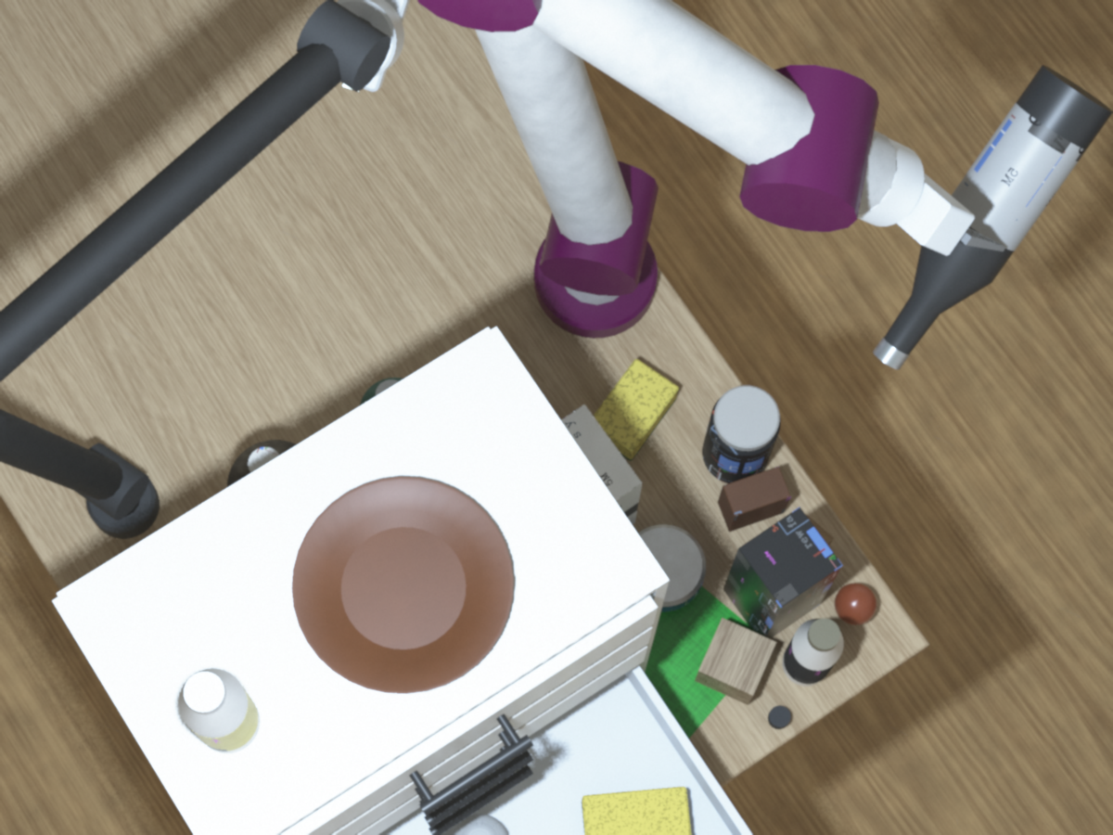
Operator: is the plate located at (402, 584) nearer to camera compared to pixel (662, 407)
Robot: Yes.
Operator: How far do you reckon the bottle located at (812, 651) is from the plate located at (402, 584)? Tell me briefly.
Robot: Straight line: 0.50m.
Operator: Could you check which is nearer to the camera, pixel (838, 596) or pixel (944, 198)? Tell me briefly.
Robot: Looks like pixel (944, 198).
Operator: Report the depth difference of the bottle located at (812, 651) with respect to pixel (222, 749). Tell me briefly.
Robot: Roughly 0.39m farther from the camera.
